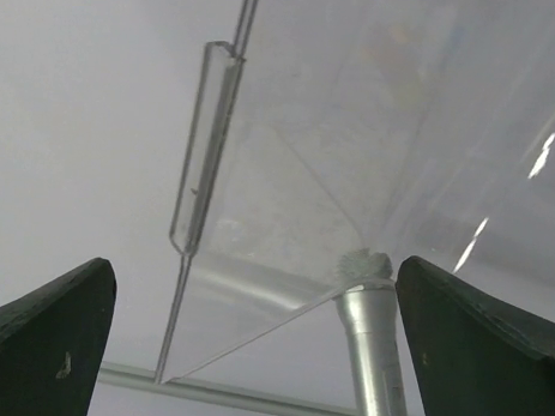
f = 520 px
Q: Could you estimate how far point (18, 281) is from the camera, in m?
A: approximately 0.654 m
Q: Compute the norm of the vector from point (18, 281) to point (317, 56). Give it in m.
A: approximately 0.523 m
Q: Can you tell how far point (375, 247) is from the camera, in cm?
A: approximately 47.3 cm
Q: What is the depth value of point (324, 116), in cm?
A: approximately 35.9 cm
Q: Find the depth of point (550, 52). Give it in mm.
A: approximately 297 mm
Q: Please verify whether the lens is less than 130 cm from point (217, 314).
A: yep
